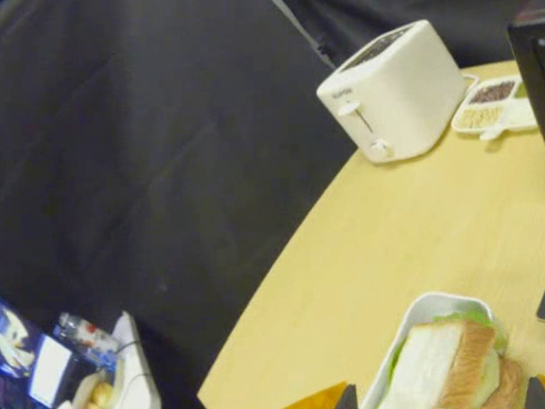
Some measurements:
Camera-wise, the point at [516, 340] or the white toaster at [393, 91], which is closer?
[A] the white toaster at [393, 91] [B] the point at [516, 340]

[B] the point at [516, 340]

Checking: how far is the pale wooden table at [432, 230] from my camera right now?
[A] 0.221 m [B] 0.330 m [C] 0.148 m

[B] 0.330 m

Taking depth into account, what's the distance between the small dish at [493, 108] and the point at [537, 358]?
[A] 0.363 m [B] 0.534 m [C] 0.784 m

[A] 0.363 m

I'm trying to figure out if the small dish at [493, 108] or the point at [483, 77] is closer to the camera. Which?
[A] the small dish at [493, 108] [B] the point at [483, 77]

[A] the small dish at [493, 108]

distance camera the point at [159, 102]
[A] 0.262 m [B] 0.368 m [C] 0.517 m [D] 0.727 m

[D] 0.727 m

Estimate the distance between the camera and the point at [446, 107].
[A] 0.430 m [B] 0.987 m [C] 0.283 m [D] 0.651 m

[A] 0.430 m

